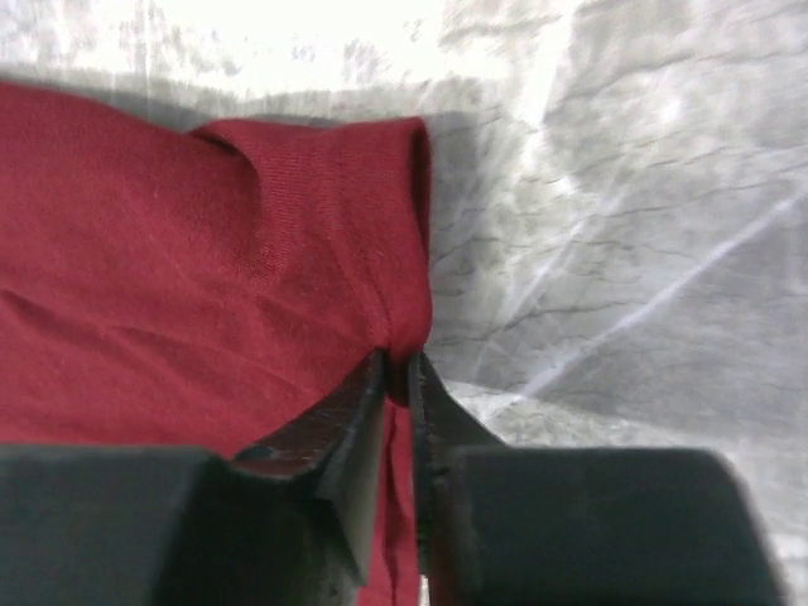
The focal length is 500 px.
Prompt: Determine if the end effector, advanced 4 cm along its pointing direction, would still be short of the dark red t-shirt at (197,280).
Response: nope

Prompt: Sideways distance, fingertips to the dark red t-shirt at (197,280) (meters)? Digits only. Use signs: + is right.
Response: -0.061

